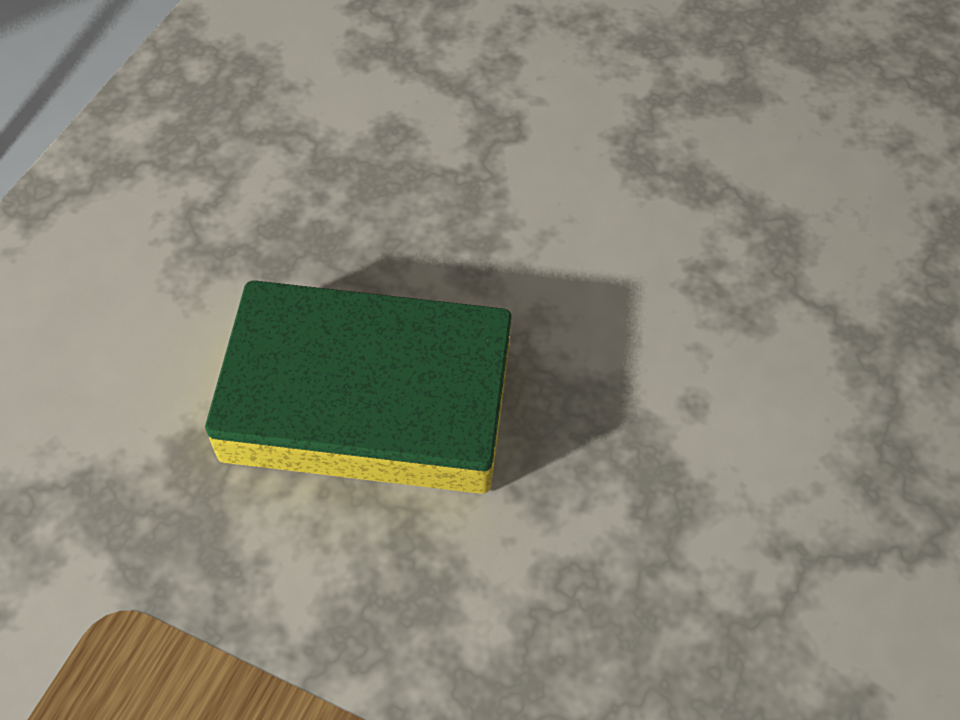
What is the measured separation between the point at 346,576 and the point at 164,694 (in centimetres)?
6.9

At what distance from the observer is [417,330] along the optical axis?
40.6cm

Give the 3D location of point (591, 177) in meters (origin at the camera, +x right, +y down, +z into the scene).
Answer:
(0.047, -0.077, 0.477)

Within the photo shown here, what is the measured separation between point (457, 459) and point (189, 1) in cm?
28.1

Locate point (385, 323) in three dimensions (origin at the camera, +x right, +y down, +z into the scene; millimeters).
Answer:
(-34, -13, 407)

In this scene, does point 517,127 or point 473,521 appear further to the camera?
point 517,127

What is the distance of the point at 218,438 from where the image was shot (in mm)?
386

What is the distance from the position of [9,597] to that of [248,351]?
0.114 metres

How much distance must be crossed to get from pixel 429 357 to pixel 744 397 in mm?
120

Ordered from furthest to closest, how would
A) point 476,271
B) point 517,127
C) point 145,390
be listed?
1. point 517,127
2. point 476,271
3. point 145,390

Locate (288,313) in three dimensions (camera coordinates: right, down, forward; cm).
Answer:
(-6.9, -1.7, 40.8)

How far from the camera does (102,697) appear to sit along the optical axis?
0.361m

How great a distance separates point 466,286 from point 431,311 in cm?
4.0

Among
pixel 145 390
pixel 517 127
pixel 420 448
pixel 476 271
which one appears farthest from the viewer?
pixel 517 127

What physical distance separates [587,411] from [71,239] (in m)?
0.219

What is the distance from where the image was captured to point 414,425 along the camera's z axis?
386 millimetres

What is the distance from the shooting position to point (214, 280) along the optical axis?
44.6 centimetres

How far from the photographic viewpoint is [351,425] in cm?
38.5

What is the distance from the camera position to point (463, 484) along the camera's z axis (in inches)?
15.49

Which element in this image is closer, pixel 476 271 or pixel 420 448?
pixel 420 448

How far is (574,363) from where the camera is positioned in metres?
0.429

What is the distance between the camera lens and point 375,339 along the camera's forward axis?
403mm
